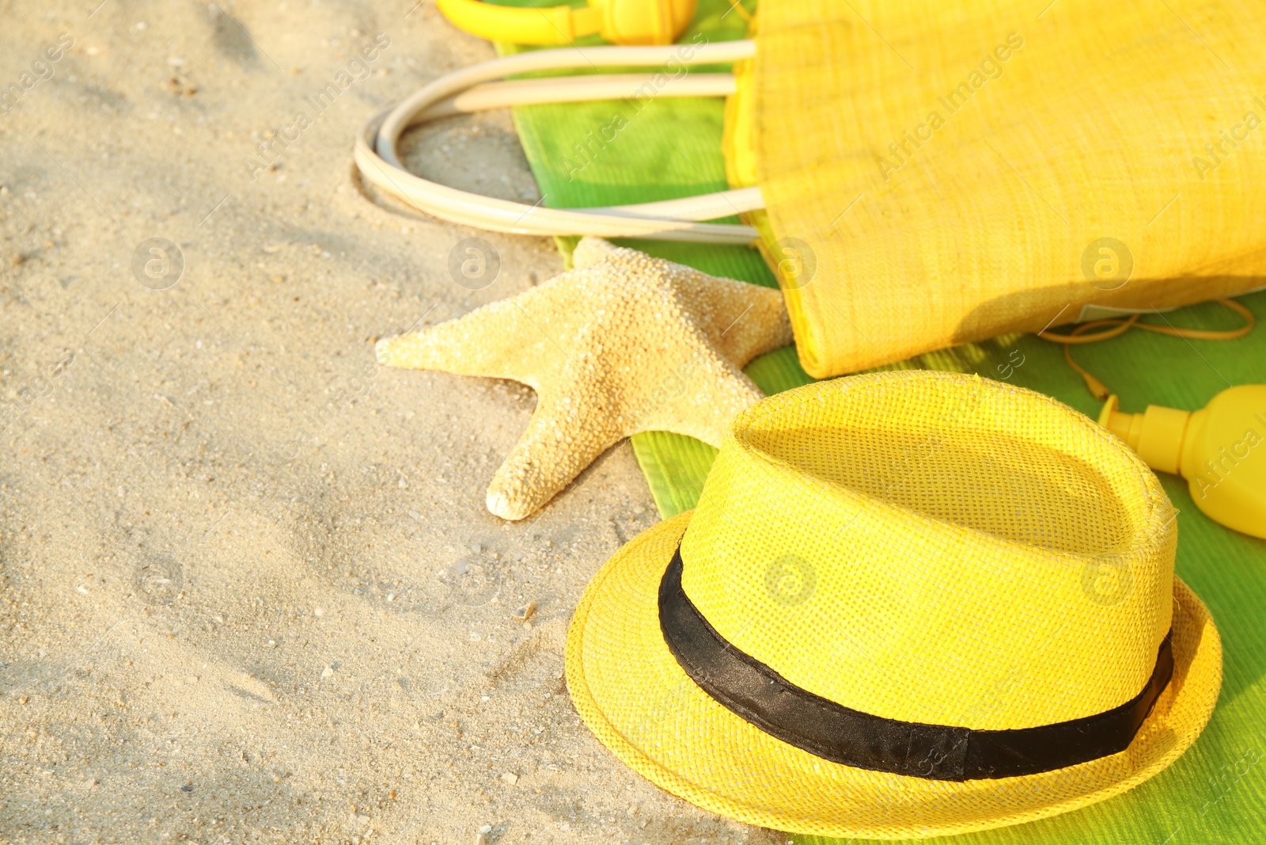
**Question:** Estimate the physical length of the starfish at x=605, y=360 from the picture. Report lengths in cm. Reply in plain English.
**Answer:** Judging from the image, the starfish at x=605, y=360 is about 18.5 cm long.

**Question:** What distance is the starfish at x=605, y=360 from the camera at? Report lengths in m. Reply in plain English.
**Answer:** The range from the camera to the starfish at x=605, y=360 is 0.699 m.

